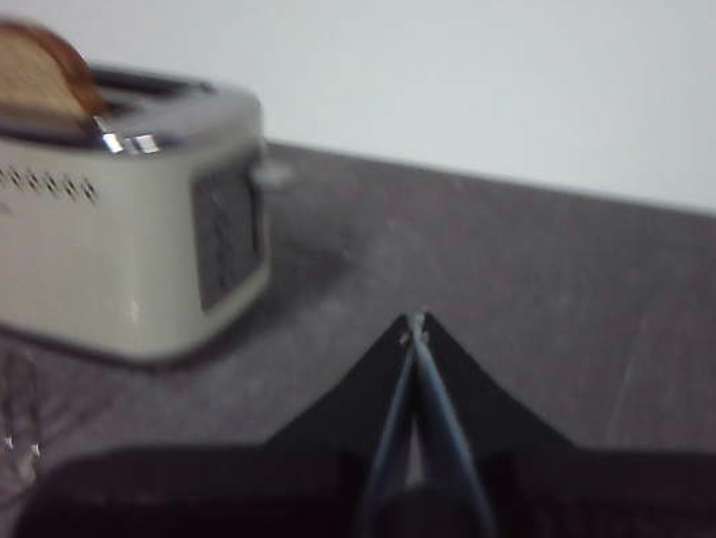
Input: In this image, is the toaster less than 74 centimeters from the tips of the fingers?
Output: Yes.
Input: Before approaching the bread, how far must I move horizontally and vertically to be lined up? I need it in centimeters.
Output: Approximately 24.2 centimeters to the left and 1.5 centimeters up.
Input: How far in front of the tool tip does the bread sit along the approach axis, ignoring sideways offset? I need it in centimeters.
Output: Something like 28.8 centimeters.
